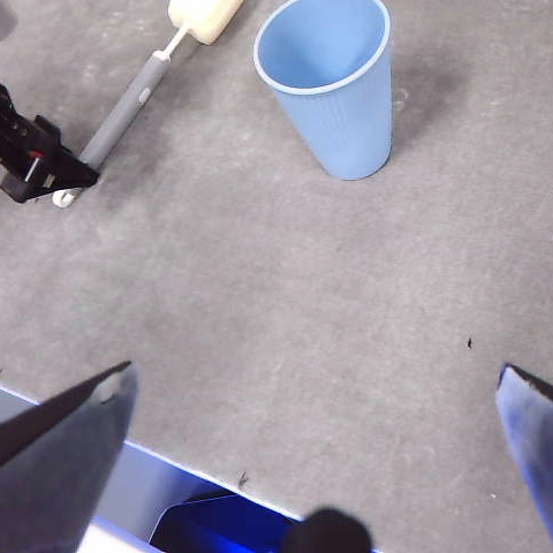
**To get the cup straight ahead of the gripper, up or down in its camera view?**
up

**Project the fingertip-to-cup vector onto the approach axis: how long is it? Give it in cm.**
27.0

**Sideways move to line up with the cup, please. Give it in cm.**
0.3 to the right

